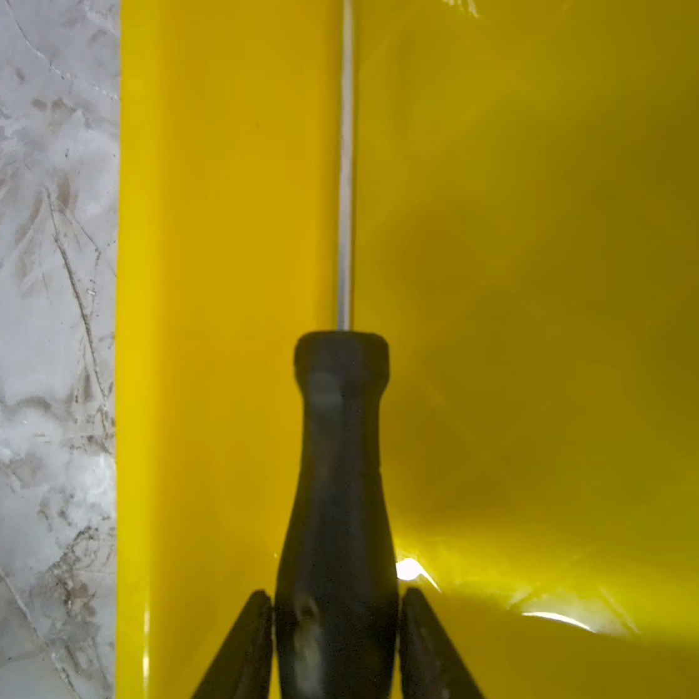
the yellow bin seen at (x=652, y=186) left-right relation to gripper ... right
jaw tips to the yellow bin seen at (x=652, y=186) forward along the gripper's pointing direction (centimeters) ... 5.0
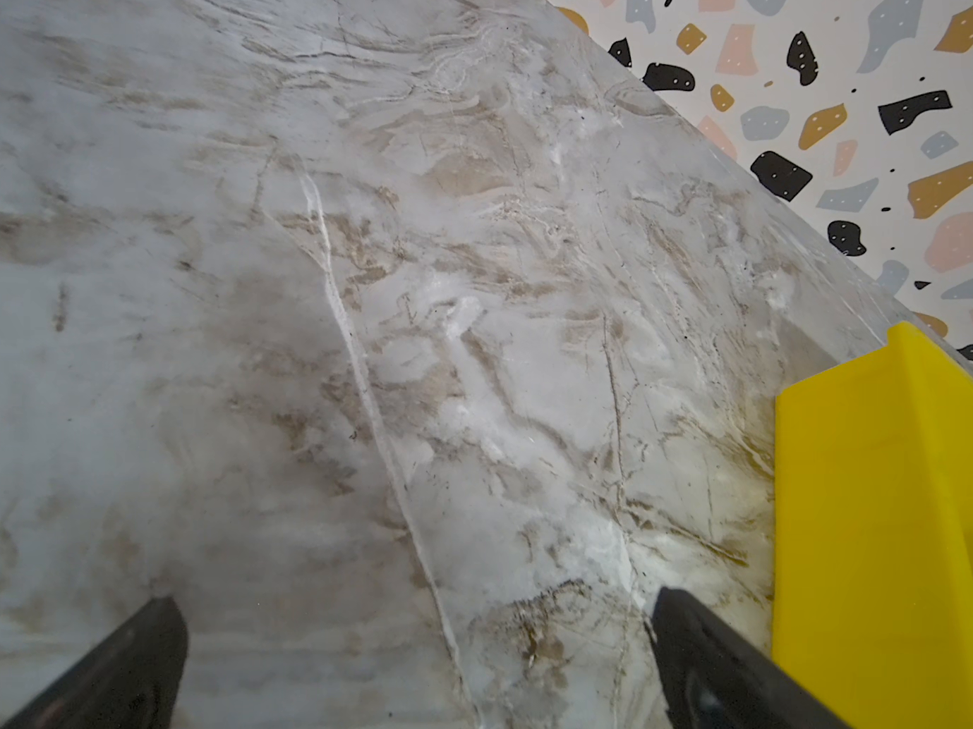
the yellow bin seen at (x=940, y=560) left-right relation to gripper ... right
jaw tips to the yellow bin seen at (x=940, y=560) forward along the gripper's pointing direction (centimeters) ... 6.8
